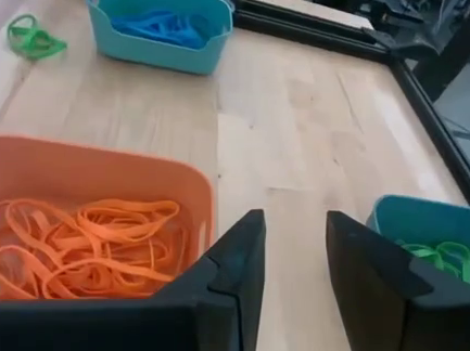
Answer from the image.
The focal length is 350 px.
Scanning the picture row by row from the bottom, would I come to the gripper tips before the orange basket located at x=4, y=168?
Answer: Yes.
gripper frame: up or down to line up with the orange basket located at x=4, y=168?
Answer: It's down in the gripper's frame.
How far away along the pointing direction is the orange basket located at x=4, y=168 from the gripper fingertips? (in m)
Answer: Roughly 0.113m.
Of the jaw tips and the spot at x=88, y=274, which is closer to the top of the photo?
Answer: The jaw tips are closer to the top edge than the spot at x=88, y=274.
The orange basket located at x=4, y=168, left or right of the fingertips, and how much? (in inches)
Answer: Probably 6.9in to the left.
